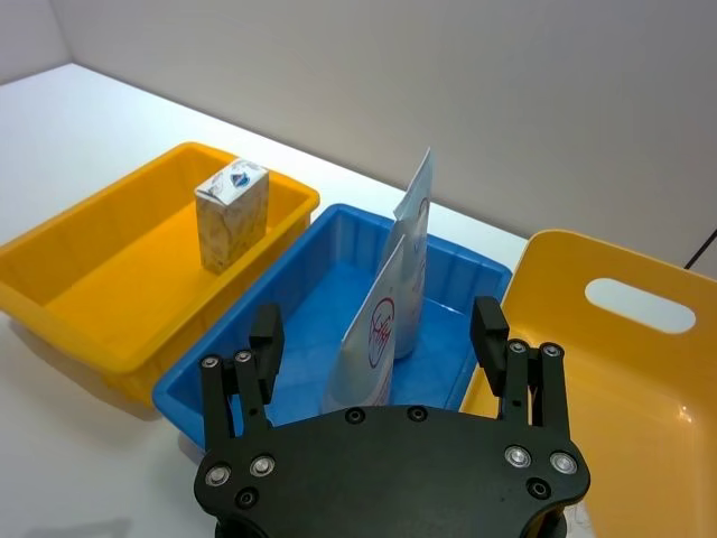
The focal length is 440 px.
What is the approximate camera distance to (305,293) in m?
0.411

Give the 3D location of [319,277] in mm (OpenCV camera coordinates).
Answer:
(-40, 11, 430)

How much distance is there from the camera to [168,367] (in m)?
0.307

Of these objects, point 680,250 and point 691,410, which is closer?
point 691,410

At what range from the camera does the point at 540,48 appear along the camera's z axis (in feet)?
1.241

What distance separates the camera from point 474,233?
52.6 centimetres

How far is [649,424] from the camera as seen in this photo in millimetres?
358

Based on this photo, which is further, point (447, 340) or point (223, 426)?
point (447, 340)

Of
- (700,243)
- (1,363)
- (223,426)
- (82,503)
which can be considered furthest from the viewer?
(700,243)

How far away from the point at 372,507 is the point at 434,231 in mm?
442

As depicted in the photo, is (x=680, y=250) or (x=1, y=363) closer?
(x=1, y=363)

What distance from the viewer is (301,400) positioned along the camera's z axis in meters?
0.355

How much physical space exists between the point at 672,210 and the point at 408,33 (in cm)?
30.3

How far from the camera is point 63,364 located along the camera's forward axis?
0.354 meters

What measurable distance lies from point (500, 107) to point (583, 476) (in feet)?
1.290

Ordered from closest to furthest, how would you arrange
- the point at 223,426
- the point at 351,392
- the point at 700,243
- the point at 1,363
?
1. the point at 223,426
2. the point at 351,392
3. the point at 1,363
4. the point at 700,243

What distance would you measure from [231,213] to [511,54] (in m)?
0.285

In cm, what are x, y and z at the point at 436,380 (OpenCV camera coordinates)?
(6.6, 9.9, 38.1)

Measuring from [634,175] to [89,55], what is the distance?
2.618ft

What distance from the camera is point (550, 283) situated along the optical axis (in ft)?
1.213

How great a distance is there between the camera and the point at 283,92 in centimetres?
55.9

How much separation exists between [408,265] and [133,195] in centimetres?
30.2

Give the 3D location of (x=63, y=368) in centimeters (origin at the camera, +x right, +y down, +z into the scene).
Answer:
(-24.0, 8.2, 35.2)
